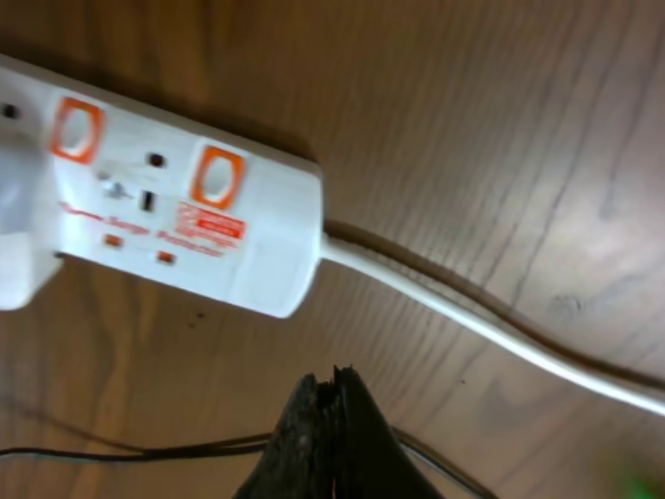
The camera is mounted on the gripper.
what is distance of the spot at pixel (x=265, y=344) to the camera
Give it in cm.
approximately 23.8 cm
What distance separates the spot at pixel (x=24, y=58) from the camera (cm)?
approximately 17.5 cm
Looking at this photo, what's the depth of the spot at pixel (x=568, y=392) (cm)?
approximately 24.8 cm
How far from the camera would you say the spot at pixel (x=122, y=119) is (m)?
approximately 0.166 m
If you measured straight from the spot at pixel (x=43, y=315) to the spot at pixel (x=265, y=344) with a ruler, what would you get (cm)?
approximately 11.9 cm
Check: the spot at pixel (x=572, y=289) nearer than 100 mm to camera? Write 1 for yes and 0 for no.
0
